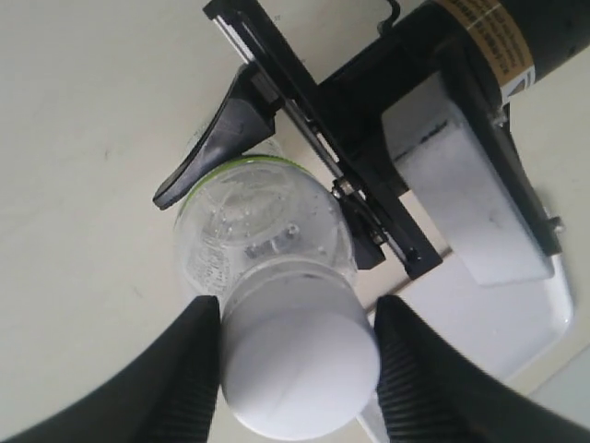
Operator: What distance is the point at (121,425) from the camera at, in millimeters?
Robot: 65 millimetres
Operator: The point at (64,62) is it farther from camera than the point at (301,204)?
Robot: yes
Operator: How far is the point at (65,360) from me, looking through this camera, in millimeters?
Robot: 328 millimetres
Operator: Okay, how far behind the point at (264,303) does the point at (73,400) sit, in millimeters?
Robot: 236 millimetres
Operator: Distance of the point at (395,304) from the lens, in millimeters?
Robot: 109 millimetres
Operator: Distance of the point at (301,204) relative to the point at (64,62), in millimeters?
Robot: 196 millimetres
